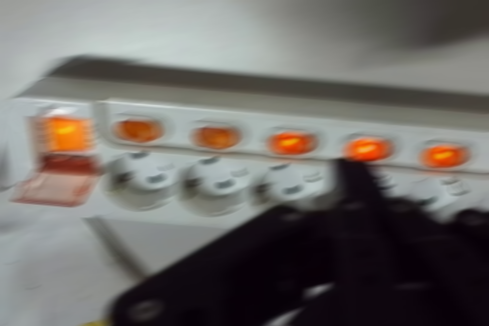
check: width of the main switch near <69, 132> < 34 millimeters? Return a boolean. True
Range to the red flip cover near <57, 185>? 236 millimeters.
